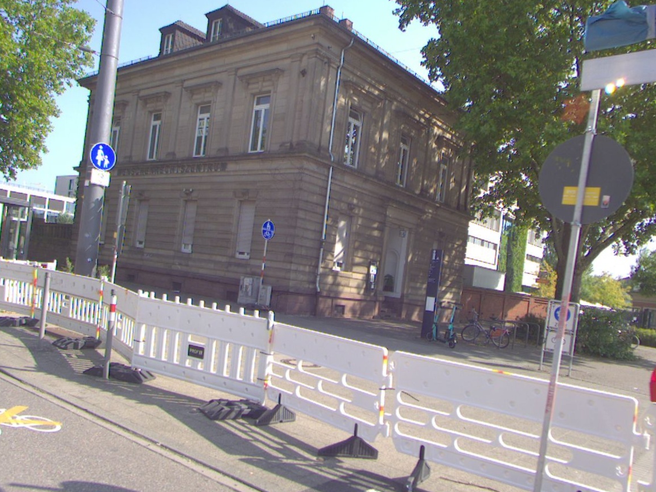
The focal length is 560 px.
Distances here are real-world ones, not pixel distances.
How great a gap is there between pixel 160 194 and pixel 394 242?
1049cm

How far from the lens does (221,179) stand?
869 inches

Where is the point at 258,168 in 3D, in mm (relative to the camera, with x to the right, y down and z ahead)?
(-2550, -2720, 20864)

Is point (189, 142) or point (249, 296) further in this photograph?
point (189, 142)

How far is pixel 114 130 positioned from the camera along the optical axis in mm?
28216

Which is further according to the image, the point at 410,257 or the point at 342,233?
the point at 410,257

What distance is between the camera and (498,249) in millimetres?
67232

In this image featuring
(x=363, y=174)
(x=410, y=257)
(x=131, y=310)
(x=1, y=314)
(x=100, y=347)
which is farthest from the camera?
(x=410, y=257)

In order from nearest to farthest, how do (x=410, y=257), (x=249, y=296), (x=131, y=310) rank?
(x=131, y=310) → (x=249, y=296) → (x=410, y=257)

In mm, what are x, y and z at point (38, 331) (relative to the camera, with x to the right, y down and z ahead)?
(-5131, 1452, 9845)

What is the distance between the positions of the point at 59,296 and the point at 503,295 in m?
28.0

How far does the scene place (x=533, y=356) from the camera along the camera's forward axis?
17455 millimetres

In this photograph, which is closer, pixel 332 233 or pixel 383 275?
pixel 332 233

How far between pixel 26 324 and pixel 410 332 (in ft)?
40.4

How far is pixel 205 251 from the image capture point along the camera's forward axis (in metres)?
22.2

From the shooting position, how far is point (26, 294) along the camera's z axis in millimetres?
10435

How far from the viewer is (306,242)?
19729 millimetres

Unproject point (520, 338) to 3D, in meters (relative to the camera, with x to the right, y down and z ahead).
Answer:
(8.12, 3.75, 23.75)

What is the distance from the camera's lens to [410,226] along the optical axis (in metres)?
24.8

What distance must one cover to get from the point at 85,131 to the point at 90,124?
461 mm

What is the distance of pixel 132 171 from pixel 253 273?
963 cm

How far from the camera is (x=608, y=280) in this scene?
59882mm

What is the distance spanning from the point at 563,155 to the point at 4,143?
36466 millimetres
